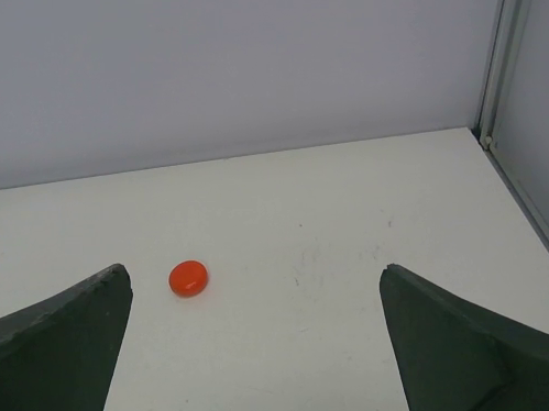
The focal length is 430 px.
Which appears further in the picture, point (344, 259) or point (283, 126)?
point (283, 126)

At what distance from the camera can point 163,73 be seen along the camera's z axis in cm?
66.3

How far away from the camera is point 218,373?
43.9 centimetres

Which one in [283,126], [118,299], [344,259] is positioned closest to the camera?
[118,299]

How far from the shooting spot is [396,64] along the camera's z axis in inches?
25.92

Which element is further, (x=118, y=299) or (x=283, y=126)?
(x=283, y=126)

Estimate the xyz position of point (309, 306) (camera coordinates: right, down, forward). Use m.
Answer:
(0.040, 0.115, 0.486)

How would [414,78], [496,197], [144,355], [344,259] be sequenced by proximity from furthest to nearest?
[414,78] → [496,197] → [344,259] → [144,355]

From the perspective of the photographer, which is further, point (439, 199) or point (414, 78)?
point (414, 78)

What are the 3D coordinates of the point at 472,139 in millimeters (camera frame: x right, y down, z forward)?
(306, -103, 675)

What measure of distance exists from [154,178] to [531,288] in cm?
56.6

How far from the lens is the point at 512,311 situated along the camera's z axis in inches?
17.50

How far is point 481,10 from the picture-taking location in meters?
0.611

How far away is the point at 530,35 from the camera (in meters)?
0.579

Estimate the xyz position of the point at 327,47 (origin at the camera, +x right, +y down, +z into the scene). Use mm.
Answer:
(77, -232, 642)

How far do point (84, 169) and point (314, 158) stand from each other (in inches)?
16.72

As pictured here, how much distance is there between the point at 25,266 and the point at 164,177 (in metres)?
0.253

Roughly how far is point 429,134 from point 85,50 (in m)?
0.551

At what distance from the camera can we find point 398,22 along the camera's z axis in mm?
619

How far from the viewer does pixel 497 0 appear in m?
0.602

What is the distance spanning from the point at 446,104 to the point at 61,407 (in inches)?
28.37

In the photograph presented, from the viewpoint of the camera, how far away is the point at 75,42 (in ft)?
2.068

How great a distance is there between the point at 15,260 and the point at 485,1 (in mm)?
768
